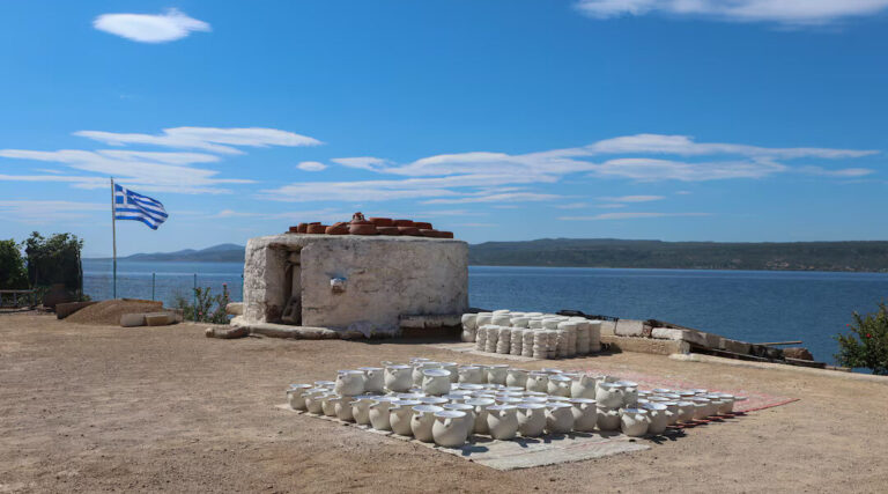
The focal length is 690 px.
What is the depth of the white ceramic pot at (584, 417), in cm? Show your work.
Edges: (584, 398), (584, 432)
Physical span ≈ 33.0 cm
Apparent span = 432 − 398 = 34 px
Distance = focal length × physical span ÷ apparent span = 690 × 33.0 ÷ 34 = 669.7 cm
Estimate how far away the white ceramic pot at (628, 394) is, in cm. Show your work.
Edges: (627, 380), (627, 408)
Physical span ≈ 27.4 cm
Apparent span = 408 − 380 = 28 px
Distance = focal length × physical span ÷ apparent span = 690 × 27.4 ÷ 28 = 675.2 cm
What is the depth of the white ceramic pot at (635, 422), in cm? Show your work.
Edges: (620, 422), (650, 422)
Physical span ≈ 28.4 cm
Apparent span = 650 − 620 = 30 px
Distance = focal length × physical span ÷ apparent span = 690 × 28.4 ÷ 30 = 653.2 cm
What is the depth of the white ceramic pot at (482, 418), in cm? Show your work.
Edges: (480, 397), (480, 434)
Physical span ≈ 34.1 cm
Apparent span = 434 − 397 = 37 px
Distance = focal length × physical span ÷ apparent span = 690 × 34.1 ÷ 37 = 635.9 cm
